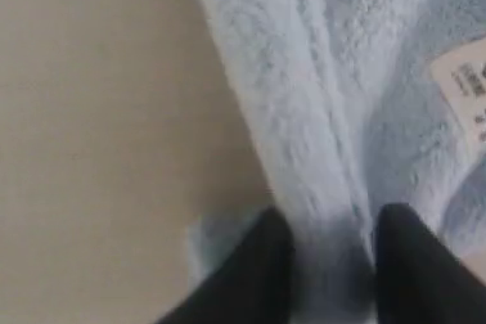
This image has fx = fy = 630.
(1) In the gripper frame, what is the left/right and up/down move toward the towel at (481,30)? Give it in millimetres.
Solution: right: 36 and up: 35
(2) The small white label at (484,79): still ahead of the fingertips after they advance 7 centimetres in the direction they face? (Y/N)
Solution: N.
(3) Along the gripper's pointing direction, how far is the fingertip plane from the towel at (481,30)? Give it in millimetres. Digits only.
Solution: 58
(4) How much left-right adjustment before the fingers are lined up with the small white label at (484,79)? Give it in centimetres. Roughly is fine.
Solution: right: 4
